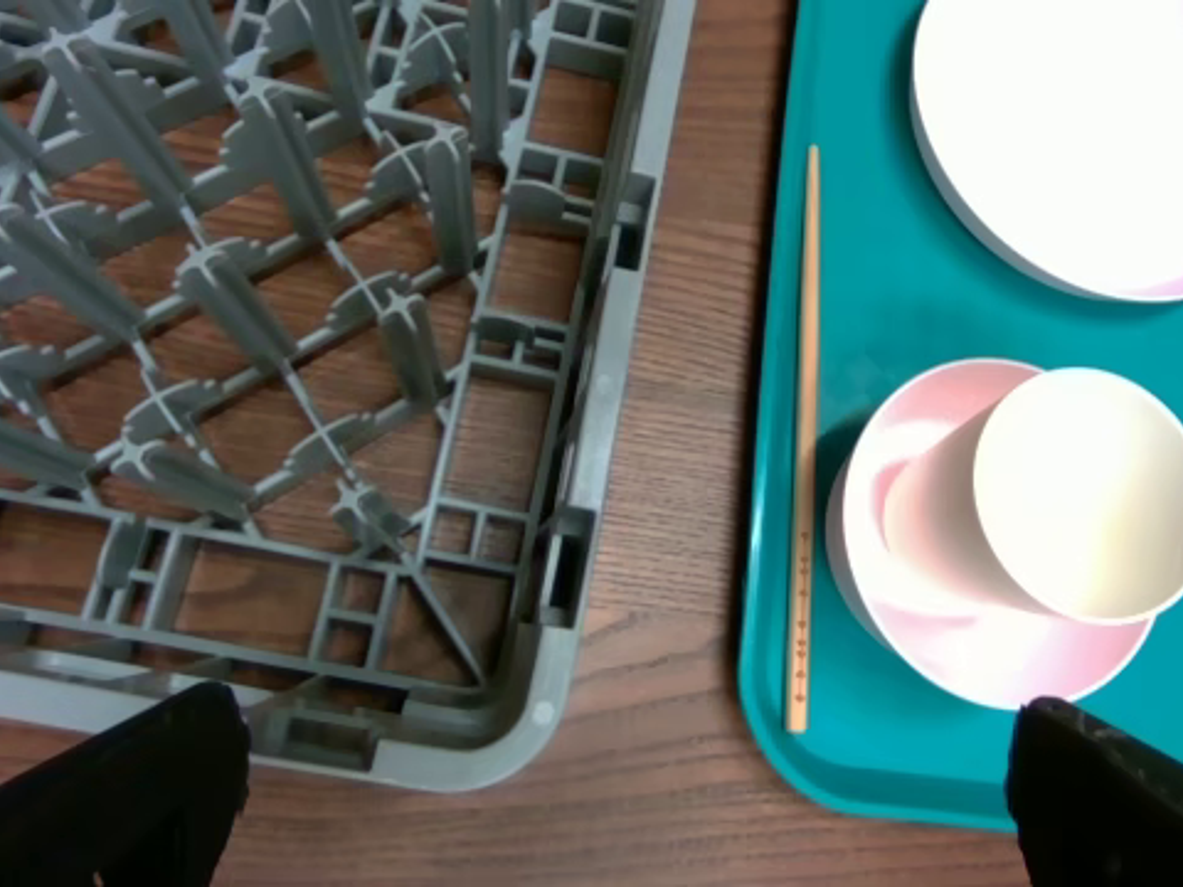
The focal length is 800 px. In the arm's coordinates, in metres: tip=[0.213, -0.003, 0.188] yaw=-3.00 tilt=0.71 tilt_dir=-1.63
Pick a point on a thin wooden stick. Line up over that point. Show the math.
Thin wooden stick: at (812, 198)
Where the gripper would land: (558, 682)
Error right in the image ≈ 0.108 m
Error up in the image ≈ 0.191 m
Image right, in the arm's axes = (cos(yaw), sin(yaw)) = (cos(-3.00), sin(-3.00)) = (-0.990, -0.141)
Image up, in the arm's axes = (-sin(yaw), cos(yaw)) = (0.141, -0.990)
Move = error right * image right + error up * image up = 0.108 * (-0.990, -0.141) + 0.191 * (0.141, -0.990) = (-0.080, -0.204) m
Goal = tip + move = (0.213, -0.003) + (-0.080, -0.204) = (0.133, -0.207) m
Length of the move = sqrt((-0.080)^2 + (-0.204)^2) = 0.219 m
Lined up already (within 0.02 m)? 0.219 >= 0.02, so no
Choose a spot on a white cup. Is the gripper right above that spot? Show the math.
White cup: at (1048, 518)
Where the gripper would land: (558, 682)
Error right in the image ≈ 0.141 m
Error up in the image ≈ 0.045 m
Image right, in the arm's axes = (cos(yaw), sin(yaw)) = (cos(-3.00), sin(-3.00)) = (-0.990, -0.141)
Image up, in the arm's axes = (-sin(yaw), cos(yaw)) = (0.141, -0.990)
Move = error right * image right + error up * image up = 0.141 * (-0.990, -0.141) + 0.045 * (0.141, -0.990) = (-0.133, -0.064) m
Goal = tip + move = (0.213, -0.003) + (-0.133, -0.064) = (0.080, -0.067) m
Length of the move = sqrt((-0.133)^2 + (-0.064)^2) = 0.148 m
Lined up (within 0.02 m)? 0.148 >= 0.02, so no
